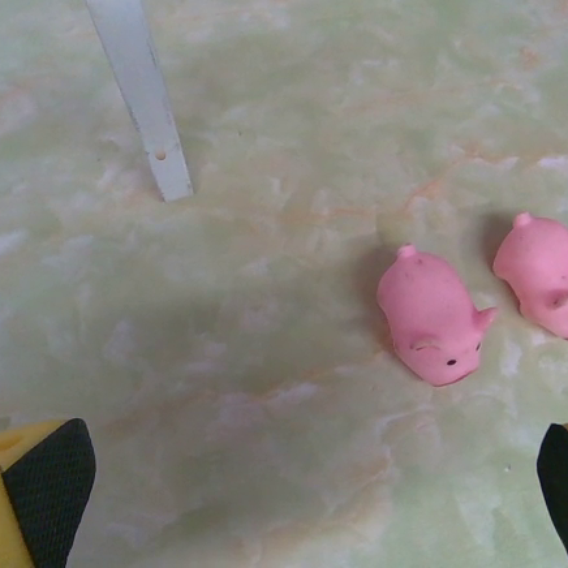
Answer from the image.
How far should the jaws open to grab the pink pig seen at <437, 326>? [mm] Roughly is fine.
44
